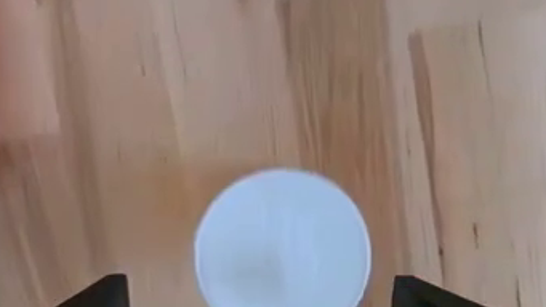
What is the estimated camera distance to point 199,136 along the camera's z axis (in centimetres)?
19.5

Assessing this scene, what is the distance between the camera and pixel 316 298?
131mm

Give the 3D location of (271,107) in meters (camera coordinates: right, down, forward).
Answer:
(-0.001, -0.016, 0.195)

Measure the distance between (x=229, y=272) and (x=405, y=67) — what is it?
10.5 centimetres

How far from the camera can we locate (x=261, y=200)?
5.10 inches

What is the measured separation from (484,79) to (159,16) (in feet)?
0.387

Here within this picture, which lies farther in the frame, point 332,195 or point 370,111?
point 370,111

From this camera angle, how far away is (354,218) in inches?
5.13

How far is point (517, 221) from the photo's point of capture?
195mm

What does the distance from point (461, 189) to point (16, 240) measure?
0.564 feet

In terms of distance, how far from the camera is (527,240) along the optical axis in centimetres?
19.6

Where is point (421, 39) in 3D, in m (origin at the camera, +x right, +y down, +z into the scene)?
(0.051, -0.039, 0.194)

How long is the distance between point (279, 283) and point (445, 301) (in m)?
0.048

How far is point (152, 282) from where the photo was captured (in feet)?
0.648

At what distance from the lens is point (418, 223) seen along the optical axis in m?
0.196

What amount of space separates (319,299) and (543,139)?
0.112 m

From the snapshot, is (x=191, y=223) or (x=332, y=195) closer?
(x=332, y=195)

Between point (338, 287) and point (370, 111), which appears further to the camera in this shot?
point (370, 111)

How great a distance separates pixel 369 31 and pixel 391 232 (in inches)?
2.88

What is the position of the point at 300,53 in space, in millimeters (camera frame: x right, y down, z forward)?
(9, -35, 194)

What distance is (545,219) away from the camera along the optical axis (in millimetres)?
195
